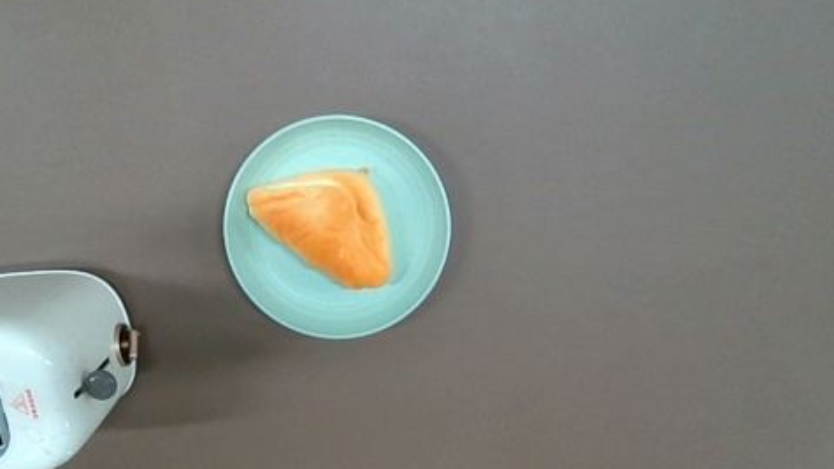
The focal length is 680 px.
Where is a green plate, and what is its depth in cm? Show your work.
Pixel: (281, 288)
Endpoints: (223, 226), (450, 226)
Size in pixels = 450 - 223 = 227 px
Physical size ≈ 20.2 cm
Depth = focal length × physical size / size in pixels = 680 × 20.2 / 227 = 60.5 cm
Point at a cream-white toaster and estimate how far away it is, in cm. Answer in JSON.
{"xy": [35, 332], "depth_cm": 50.0}
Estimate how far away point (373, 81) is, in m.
0.579
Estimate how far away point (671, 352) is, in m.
0.655
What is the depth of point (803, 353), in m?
0.655
